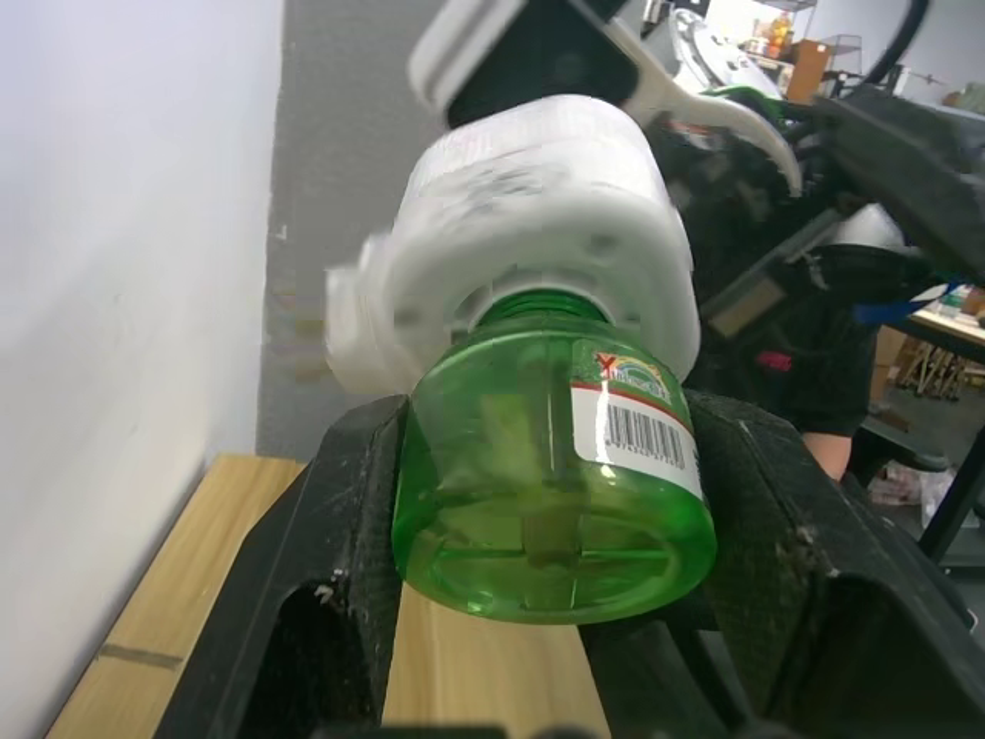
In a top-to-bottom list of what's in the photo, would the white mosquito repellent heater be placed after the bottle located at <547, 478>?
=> no
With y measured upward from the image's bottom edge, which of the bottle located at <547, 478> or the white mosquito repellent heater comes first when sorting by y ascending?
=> the bottle
